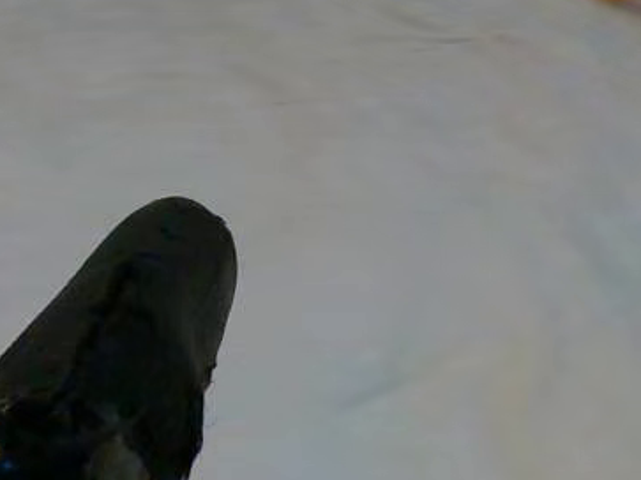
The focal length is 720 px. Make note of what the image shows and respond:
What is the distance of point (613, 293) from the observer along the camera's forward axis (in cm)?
36.0

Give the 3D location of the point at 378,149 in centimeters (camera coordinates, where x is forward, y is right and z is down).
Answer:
(47.9, 3.9, -6.1)

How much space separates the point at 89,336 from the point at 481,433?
0.256 metres

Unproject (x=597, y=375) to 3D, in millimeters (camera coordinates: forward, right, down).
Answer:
(320, 126, 62)

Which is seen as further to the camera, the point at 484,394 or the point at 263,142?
the point at 263,142

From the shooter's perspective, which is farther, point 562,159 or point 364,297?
point 562,159

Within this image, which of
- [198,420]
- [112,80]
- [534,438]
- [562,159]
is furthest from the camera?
[112,80]

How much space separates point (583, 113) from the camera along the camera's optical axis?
51.3 cm

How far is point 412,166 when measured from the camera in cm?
46.0

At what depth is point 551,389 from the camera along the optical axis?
31.6 centimetres

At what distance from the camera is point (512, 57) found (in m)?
0.593

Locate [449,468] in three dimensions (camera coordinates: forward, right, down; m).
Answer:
(0.290, 0.052, 0.091)

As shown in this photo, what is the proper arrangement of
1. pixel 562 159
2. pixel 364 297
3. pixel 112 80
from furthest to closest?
pixel 112 80 → pixel 562 159 → pixel 364 297

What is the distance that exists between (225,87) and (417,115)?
0.495ft

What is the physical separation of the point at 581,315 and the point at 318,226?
15.3cm

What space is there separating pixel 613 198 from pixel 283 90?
0.259m

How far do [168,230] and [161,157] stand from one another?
0.394 metres

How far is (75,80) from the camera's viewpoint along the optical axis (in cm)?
56.7

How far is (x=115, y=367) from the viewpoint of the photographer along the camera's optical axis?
0.072m

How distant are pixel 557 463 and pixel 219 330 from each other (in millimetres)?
230

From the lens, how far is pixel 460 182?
44.6 centimetres

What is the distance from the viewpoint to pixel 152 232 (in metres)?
0.093

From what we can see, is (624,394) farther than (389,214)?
No
